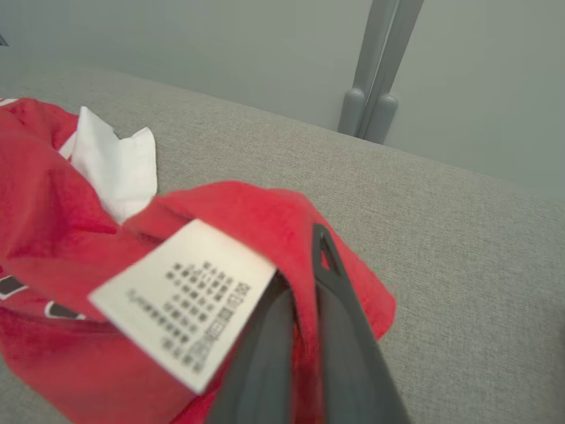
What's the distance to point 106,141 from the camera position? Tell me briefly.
About 24.7 cm from the camera.

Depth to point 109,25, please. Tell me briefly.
That's 56.8 cm.

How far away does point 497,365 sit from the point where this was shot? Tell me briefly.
Depth: 17.6 cm.

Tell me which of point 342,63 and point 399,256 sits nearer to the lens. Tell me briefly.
The nearer one is point 399,256.

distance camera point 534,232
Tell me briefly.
24.0 cm or so.

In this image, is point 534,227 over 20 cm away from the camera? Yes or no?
Yes.

